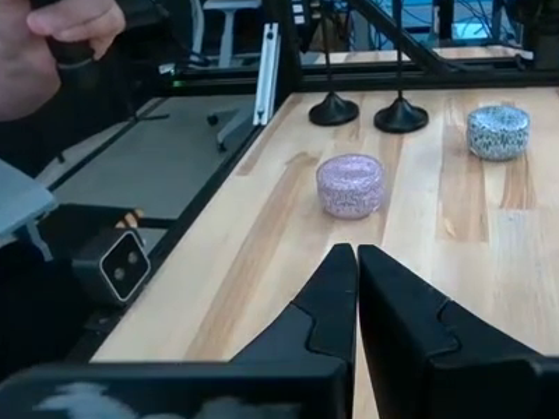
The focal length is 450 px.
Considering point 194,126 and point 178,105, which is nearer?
point 194,126

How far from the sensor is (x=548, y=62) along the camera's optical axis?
1.862ft

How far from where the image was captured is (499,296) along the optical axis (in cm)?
31.3

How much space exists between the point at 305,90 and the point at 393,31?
16.1cm

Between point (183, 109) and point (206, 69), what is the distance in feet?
7.827

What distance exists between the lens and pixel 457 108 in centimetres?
56.8

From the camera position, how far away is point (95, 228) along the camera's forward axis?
2012 millimetres

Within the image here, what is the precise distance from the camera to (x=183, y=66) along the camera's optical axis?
778mm

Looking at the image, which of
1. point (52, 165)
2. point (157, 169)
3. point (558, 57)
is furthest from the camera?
point (52, 165)

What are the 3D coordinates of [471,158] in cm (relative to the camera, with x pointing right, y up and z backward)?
(20.4, 5.4, -46.3)

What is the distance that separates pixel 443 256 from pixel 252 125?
0.353 metres

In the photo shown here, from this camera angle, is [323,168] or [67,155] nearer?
[323,168]

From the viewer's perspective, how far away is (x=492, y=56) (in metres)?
0.668

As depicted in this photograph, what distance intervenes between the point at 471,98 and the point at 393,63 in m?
0.147

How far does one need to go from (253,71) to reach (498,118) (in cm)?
42.8

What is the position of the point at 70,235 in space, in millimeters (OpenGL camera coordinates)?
(-877, -107, -2009)

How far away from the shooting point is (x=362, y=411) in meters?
0.266

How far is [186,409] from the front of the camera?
3.5 centimetres

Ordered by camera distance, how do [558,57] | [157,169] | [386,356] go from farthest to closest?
[157,169]
[558,57]
[386,356]

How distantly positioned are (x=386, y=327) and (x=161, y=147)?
8.804 feet

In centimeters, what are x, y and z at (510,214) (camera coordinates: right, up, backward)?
(20.3, -0.4, -38.1)

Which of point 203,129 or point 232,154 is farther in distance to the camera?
point 203,129

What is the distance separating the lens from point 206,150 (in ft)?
8.319
